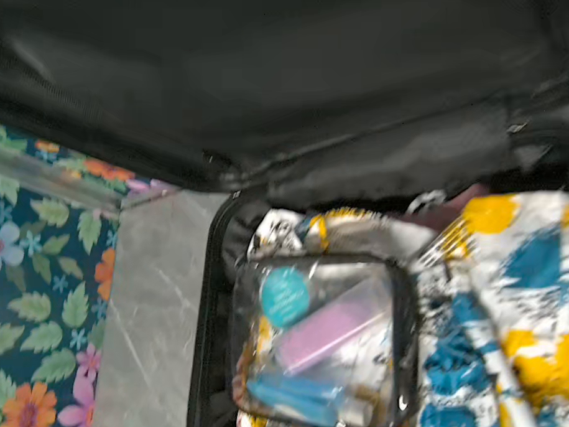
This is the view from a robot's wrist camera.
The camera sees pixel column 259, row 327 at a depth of 44 cm.
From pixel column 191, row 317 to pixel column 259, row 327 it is 21 cm.
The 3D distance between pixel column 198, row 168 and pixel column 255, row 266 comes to 12 cm.
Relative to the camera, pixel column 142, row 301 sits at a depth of 70 cm.
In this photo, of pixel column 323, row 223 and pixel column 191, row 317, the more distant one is pixel column 191, row 317.
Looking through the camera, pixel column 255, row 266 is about 45 cm away.
